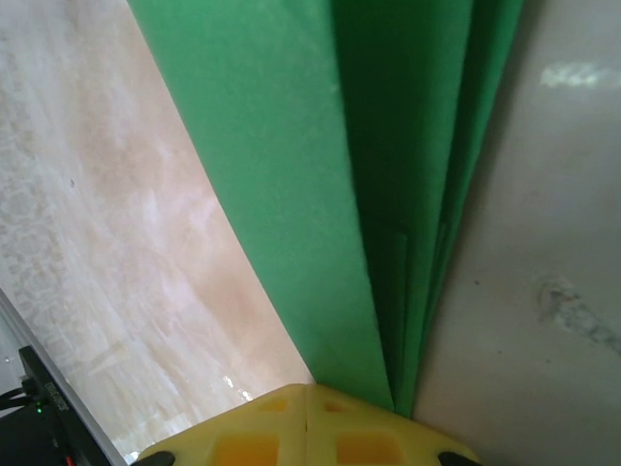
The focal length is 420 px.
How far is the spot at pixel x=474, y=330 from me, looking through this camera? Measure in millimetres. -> around 60 mm
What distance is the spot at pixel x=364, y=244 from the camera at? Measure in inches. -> around 2.6 in
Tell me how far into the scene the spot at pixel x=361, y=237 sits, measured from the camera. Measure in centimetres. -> around 6.6 cm
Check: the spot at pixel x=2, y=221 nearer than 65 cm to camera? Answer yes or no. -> yes
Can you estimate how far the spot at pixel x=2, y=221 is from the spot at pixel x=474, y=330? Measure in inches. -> around 13.9 in
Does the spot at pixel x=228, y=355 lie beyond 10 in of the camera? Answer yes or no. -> no
